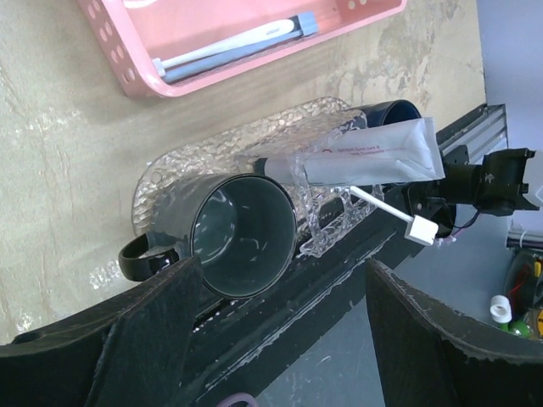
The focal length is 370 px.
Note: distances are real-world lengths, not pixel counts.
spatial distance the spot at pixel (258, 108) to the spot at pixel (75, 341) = 31.8 cm
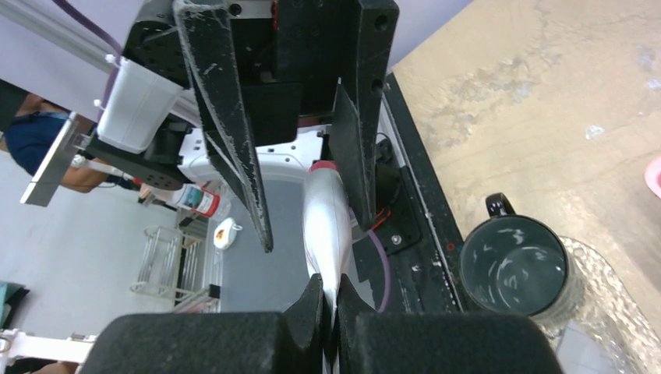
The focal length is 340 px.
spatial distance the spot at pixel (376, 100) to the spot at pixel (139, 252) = 288.2 cm
